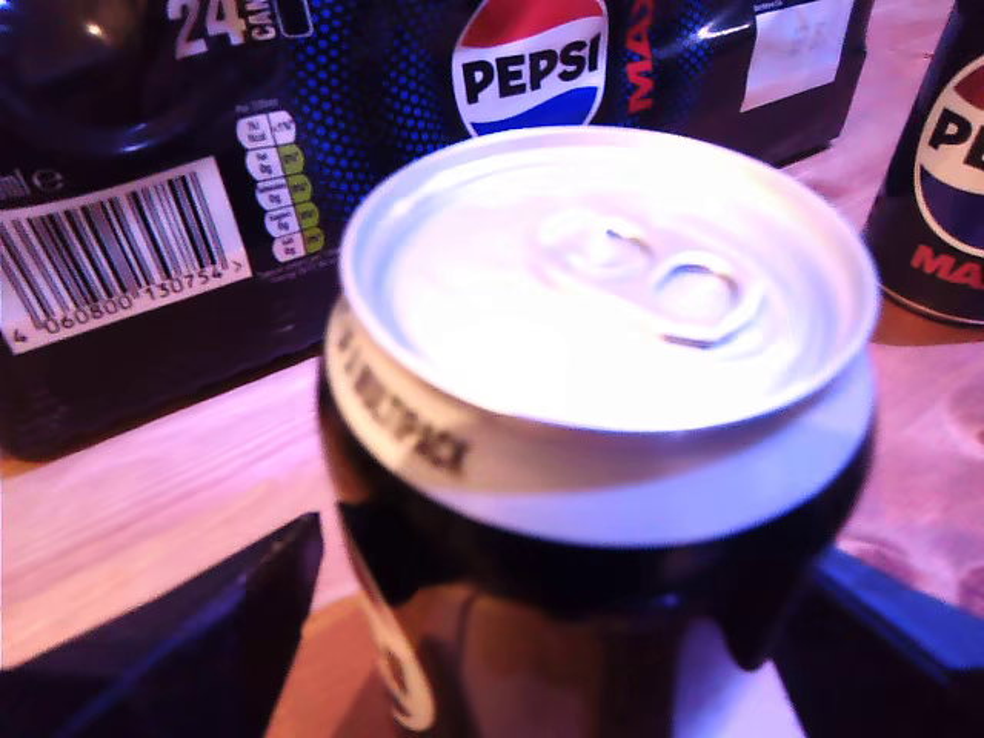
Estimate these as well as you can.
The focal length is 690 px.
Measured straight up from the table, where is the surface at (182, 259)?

0.050 metres

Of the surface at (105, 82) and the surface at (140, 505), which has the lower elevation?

The surface at (140, 505)

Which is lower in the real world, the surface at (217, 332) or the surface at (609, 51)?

The surface at (217, 332)

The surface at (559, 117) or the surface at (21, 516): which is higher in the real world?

The surface at (559, 117)

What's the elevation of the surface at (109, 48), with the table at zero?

0.102 metres

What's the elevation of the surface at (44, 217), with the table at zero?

0.070 metres

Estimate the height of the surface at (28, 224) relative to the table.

0.069 metres

